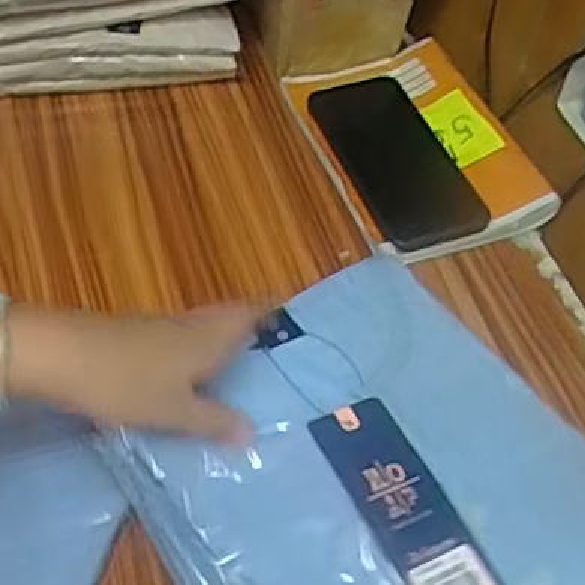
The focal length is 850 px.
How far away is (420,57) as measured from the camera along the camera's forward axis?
0.729 meters

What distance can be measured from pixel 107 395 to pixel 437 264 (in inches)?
12.19

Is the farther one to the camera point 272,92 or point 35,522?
point 272,92

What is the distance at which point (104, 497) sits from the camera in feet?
1.504

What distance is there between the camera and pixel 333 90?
713mm

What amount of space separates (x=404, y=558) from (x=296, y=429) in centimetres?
8.0

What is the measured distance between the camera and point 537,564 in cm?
41.7

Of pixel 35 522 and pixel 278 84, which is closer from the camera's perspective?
pixel 35 522

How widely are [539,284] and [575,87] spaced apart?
0.465 ft

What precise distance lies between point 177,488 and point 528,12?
0.457m

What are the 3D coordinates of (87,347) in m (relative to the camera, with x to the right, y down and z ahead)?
(-0.091, 0.024, 0.374)

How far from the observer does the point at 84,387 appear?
37.1cm

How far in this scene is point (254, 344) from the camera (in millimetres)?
468

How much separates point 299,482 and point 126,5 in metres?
0.402

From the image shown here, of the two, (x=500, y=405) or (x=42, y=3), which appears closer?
(x=500, y=405)

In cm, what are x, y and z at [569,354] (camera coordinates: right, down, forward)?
(18.3, 4.1, 58.4)

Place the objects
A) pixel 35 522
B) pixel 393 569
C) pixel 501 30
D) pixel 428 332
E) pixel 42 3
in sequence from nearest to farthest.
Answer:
pixel 393 569 < pixel 35 522 < pixel 428 332 < pixel 42 3 < pixel 501 30

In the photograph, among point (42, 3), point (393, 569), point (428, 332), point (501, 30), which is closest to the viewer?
point (393, 569)

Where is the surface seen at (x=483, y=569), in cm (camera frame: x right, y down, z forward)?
(8.7, 12.7, 40.6)

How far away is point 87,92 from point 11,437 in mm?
330

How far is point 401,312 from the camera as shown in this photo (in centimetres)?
50.3

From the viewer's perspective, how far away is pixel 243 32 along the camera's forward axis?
2.273 ft

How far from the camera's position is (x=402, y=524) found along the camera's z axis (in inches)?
16.31
